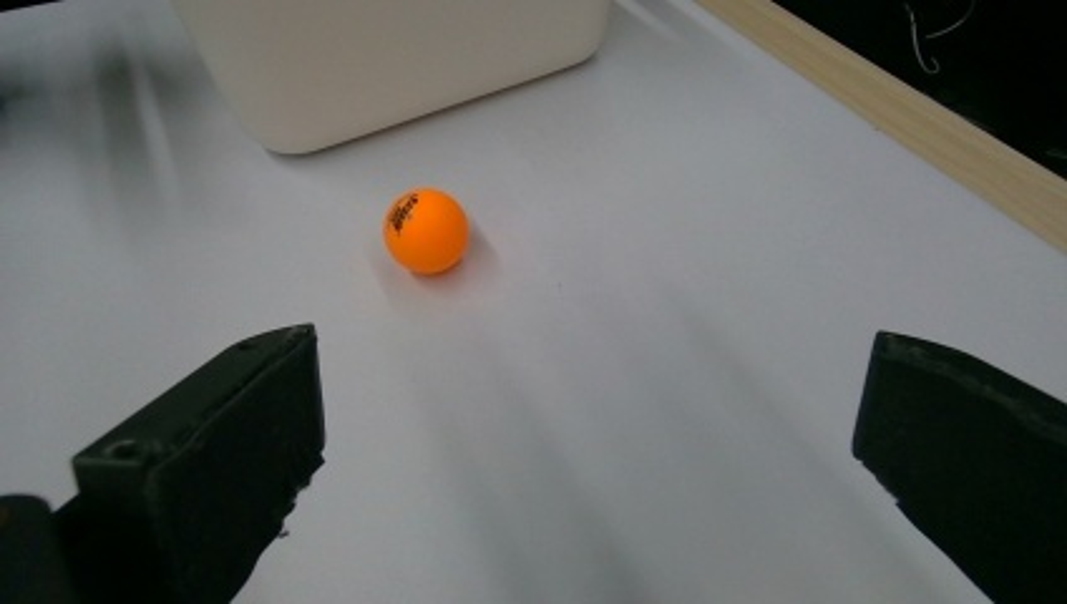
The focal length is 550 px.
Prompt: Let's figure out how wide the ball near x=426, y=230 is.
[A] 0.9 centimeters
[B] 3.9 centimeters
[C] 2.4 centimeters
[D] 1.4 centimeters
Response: B

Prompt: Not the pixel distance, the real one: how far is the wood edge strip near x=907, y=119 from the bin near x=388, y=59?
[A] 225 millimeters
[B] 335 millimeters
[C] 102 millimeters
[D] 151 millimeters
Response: B

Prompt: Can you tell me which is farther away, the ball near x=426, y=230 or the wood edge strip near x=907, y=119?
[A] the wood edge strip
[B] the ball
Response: A

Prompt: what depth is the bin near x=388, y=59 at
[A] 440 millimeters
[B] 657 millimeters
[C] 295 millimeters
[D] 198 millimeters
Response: C

